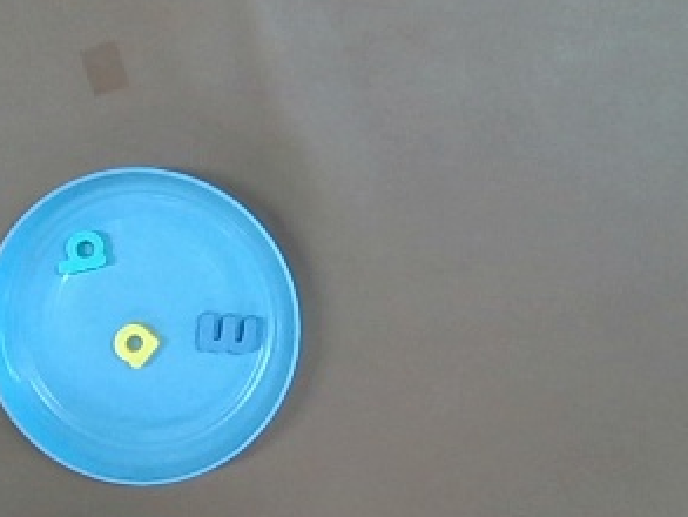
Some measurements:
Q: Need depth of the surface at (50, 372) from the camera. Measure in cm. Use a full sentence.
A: The picture puts the surface at (50, 372) at a depth of 56.6 cm.
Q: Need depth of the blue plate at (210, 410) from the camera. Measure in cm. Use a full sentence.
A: The picture puts the blue plate at (210, 410) at a depth of 57.7 cm.
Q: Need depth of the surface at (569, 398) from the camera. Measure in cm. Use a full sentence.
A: The picture puts the surface at (569, 398) at a depth of 60.0 cm.
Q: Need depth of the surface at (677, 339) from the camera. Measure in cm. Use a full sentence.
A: The picture puts the surface at (677, 339) at a depth of 60.2 cm.
